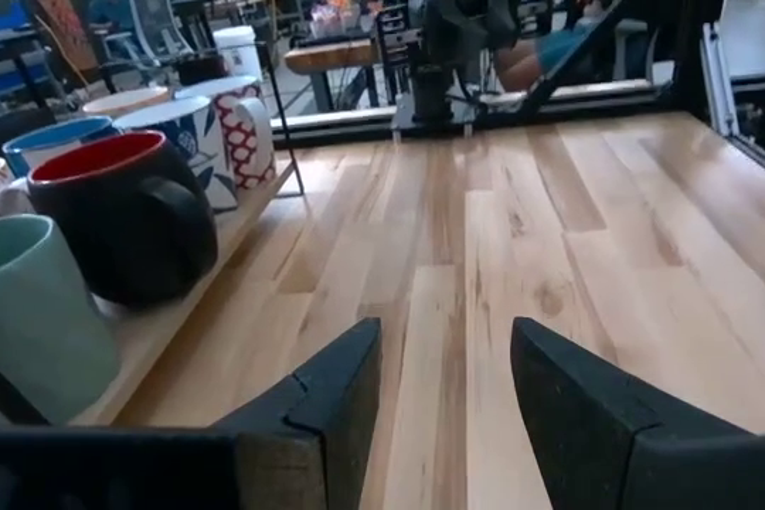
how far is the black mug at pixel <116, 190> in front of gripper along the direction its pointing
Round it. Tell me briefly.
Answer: 18 cm.
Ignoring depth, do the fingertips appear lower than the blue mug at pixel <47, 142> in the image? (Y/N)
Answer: Y.
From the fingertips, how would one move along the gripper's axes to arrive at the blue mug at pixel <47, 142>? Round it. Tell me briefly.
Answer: Approximately 29 cm left, 2 cm up and 26 cm forward.
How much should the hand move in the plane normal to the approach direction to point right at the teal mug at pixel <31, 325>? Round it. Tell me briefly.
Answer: Go 20 cm left and 5 cm down.
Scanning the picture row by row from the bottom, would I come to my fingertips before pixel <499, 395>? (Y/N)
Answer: N.
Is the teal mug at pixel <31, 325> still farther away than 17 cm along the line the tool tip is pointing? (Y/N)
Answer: N
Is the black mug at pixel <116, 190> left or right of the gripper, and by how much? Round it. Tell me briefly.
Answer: Roughly 19 cm left.
